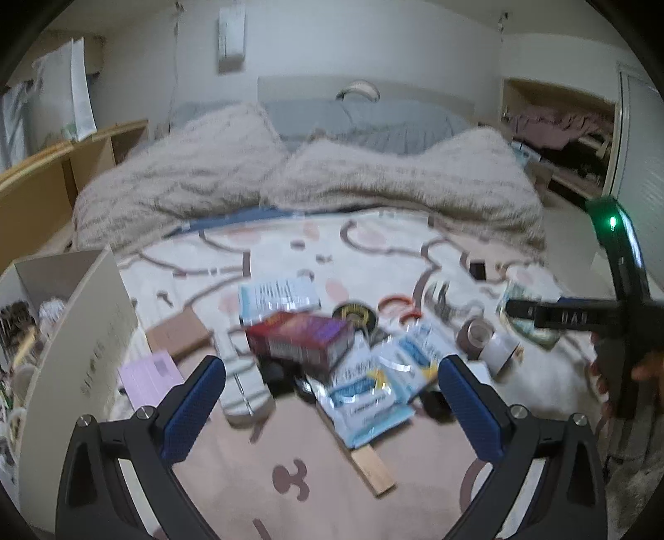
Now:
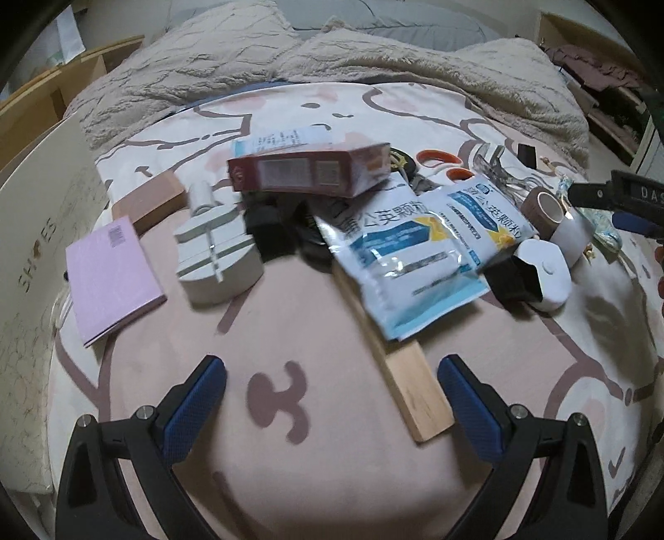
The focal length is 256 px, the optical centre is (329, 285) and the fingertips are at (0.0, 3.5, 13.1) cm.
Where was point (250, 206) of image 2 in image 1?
[263, 362]
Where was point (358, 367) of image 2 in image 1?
[335, 459]
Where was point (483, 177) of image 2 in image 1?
[428, 317]
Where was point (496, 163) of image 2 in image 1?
[442, 299]
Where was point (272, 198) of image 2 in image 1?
[277, 359]
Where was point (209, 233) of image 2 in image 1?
[237, 379]
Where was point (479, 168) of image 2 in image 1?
[428, 305]
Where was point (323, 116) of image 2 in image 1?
[309, 259]
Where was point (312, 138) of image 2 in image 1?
[301, 291]
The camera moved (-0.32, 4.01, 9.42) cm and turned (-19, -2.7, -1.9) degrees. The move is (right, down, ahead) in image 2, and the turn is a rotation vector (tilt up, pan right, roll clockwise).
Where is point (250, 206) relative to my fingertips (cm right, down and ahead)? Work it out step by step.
In image 1: (263, 362)
Lens distortion: too large to triangulate
Depth: about 14.6 cm
Right of the camera: about -4.8 cm
Down from the camera: about -4.8 cm
From the fingertips = (right, down, depth) - fingertips = (-4.8, -4.8, 14.6) - (0.0, 3.5, 13.1) = (-4.8, -8.3, 1.5) cm
Is that point where the fingertips would close? no
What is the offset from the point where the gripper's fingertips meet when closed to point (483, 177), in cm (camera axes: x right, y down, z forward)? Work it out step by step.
In image 1: (428, 317)
Lens distortion: too large to triangulate
Depth: about 16.6 cm
Right of the camera: about 12.5 cm
Down from the camera: about -8.7 cm
From the fingertips = (right, down, depth) - fingertips = (12.5, -8.7, 16.6) - (0.0, 3.5, 13.1) = (12.5, -12.2, 3.5) cm
Is that point where the fingertips would close? no
